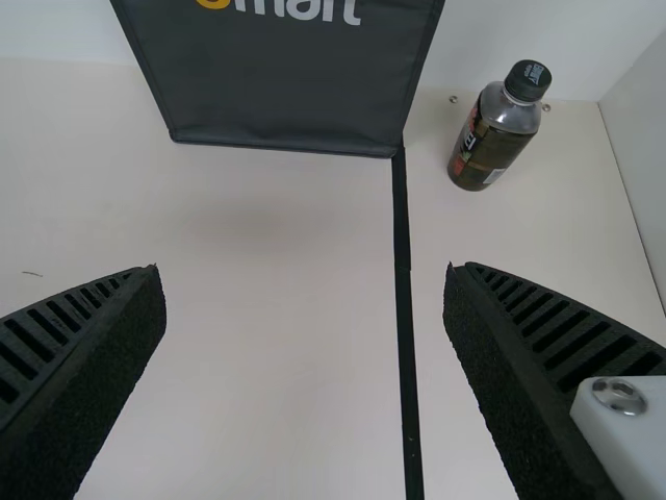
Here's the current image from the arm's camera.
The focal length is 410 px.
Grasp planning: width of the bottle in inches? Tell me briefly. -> It measures about 2.8 inches.
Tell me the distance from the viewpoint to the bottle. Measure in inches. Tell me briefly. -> Maybe 17.0 inches.
